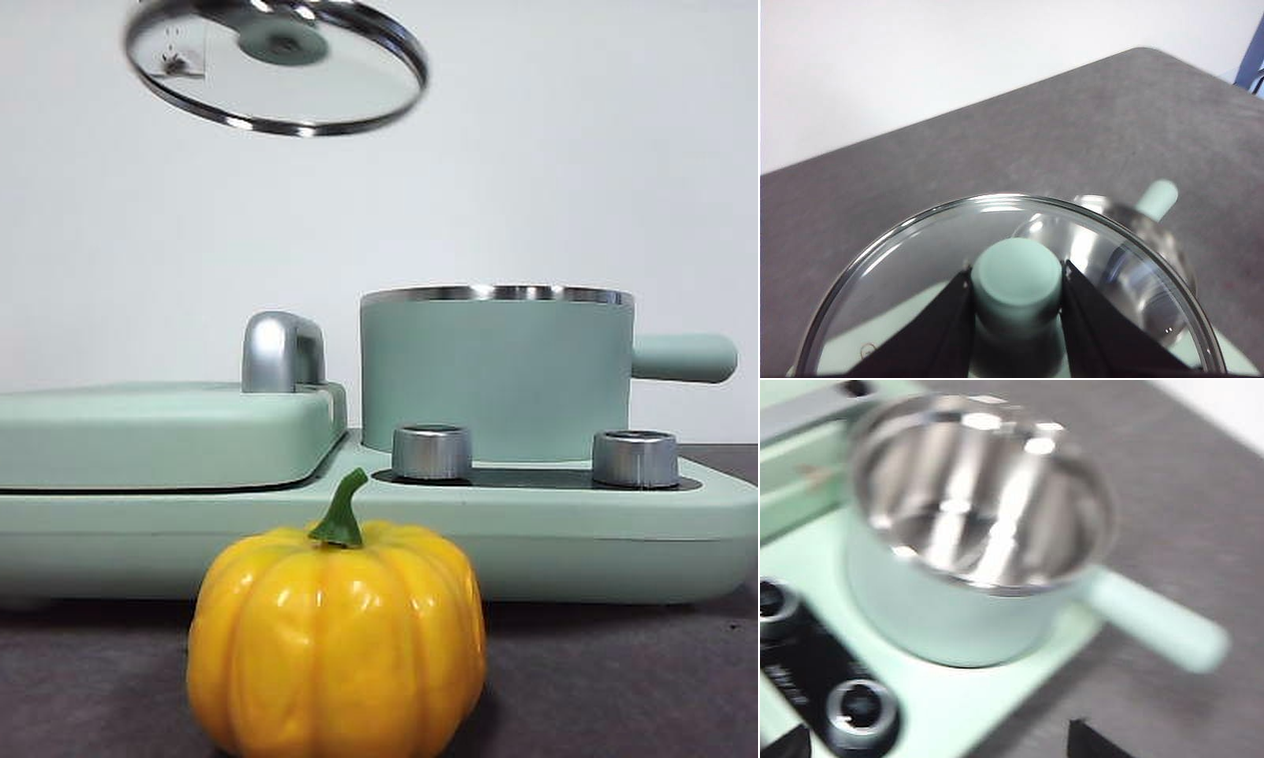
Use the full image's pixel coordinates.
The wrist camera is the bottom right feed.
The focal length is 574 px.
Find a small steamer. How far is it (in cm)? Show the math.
Pixel: (973, 541)
Edge pixels: (1035, 647), (1040, 420)
Size in pixels = √((1040 − 1035)² + (647 − 420)²) = 227 px
True size ≈ 14.3 cm
Depth = focal length × true size / size in pixels = 574 × 14.3 / 227 = 36.2 cm
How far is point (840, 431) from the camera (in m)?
0.391
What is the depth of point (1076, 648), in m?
0.387
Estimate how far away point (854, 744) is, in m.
0.306
